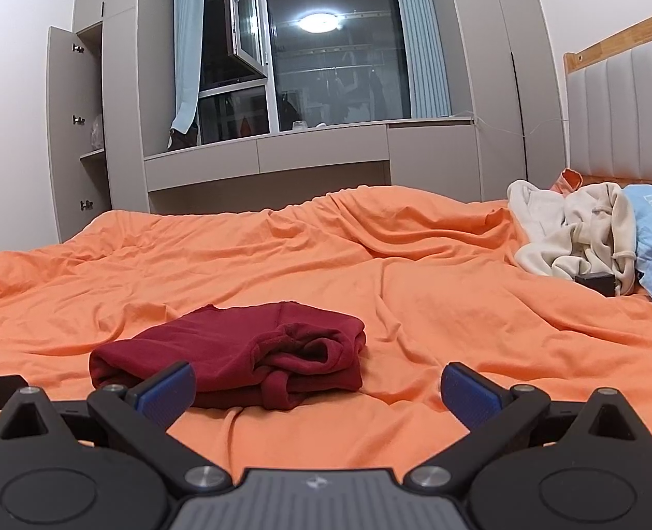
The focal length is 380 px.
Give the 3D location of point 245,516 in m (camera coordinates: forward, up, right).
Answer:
(0.047, -0.037, -0.012)

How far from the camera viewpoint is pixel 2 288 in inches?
31.60

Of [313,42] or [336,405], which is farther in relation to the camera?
[313,42]

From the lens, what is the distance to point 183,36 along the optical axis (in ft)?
7.320

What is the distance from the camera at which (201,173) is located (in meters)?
2.019

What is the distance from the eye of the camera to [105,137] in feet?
6.605

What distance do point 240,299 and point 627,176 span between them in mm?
1233

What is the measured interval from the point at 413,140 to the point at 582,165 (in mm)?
885

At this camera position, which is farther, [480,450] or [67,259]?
[67,259]

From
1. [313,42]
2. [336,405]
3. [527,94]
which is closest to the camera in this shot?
[336,405]

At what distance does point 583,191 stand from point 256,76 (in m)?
2.382

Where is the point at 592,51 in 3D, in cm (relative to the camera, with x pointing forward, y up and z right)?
(107.5, 85.3, 106.2)

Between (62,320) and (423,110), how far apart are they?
88.27 inches

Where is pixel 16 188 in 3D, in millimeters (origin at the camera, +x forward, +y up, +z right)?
(1585, 436, -1703)

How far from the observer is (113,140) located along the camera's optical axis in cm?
201.5

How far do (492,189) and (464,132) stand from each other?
33.3 centimetres

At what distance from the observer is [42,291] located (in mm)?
826

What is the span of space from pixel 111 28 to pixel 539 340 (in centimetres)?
272.3

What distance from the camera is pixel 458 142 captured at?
6.073 ft

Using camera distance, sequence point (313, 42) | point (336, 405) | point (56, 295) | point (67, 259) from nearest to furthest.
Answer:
point (336, 405) → point (56, 295) → point (67, 259) → point (313, 42)

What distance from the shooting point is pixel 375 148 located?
1.906 meters

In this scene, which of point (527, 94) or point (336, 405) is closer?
point (336, 405)

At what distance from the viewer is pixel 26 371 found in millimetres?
334
